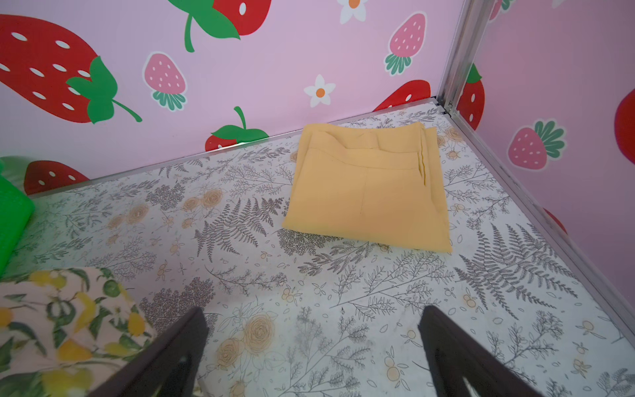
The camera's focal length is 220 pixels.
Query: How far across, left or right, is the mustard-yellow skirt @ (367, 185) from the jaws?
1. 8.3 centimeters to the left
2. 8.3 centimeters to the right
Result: 2
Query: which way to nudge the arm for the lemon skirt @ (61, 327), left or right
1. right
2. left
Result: 2
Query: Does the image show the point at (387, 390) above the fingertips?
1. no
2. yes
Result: 1
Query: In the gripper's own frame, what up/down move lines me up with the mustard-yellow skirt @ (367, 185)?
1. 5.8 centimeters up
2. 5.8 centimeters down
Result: 2
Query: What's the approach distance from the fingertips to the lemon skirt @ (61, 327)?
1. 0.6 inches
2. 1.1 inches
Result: 2
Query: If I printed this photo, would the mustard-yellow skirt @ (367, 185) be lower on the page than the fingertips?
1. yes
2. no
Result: 2
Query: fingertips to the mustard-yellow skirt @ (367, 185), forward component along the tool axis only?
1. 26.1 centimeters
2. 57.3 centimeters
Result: 1
